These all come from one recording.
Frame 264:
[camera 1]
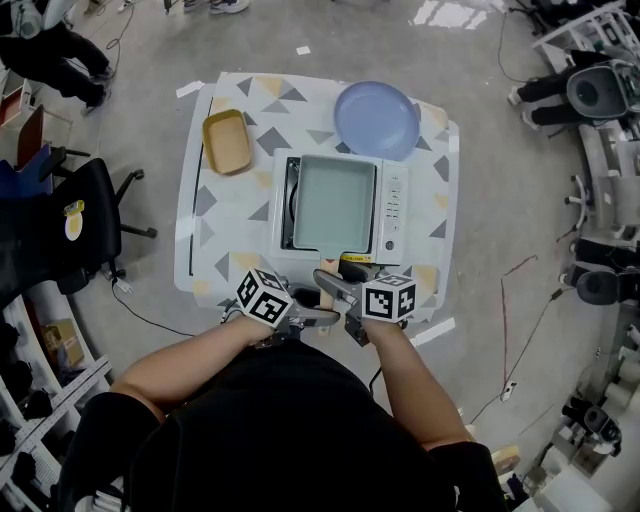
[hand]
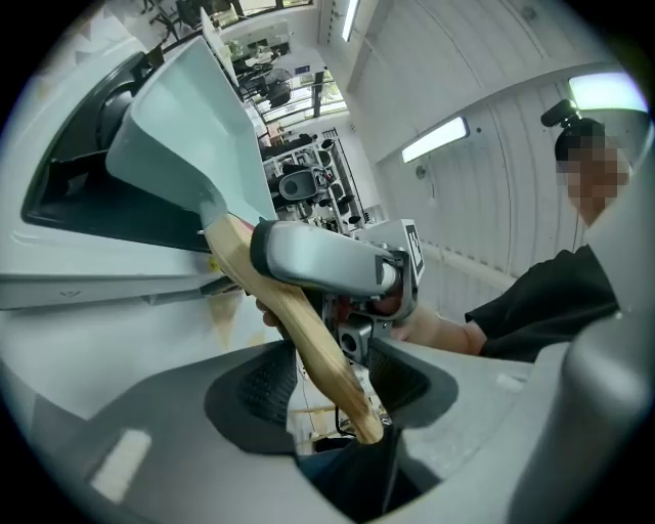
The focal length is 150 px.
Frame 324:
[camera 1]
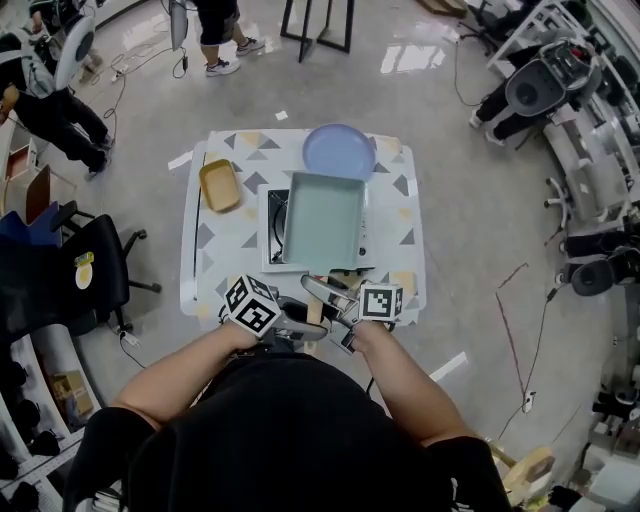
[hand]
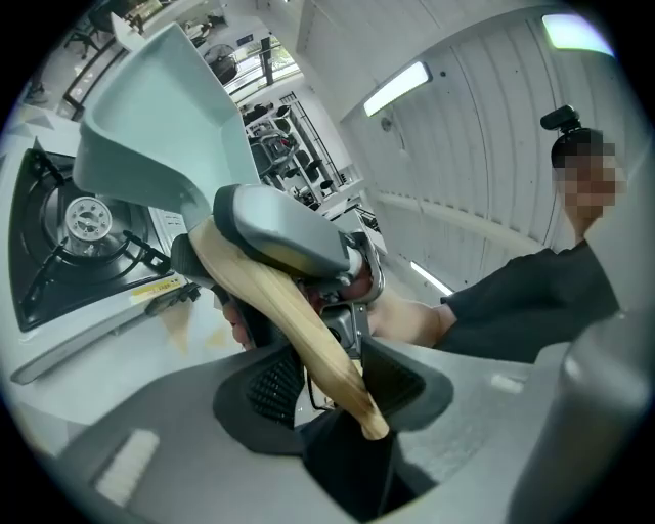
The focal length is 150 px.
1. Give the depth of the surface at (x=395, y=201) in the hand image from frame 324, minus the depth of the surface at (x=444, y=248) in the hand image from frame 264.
0.54m
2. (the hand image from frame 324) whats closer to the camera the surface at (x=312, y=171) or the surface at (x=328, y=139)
The surface at (x=312, y=171)
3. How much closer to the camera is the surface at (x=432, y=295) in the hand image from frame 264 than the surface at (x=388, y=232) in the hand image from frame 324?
0.95m
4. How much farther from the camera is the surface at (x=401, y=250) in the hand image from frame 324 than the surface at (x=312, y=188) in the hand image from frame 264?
2.68m
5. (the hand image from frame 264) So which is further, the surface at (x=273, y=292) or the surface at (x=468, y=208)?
The surface at (x=468, y=208)
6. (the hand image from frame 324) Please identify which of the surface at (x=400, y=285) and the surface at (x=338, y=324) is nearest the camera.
The surface at (x=338, y=324)
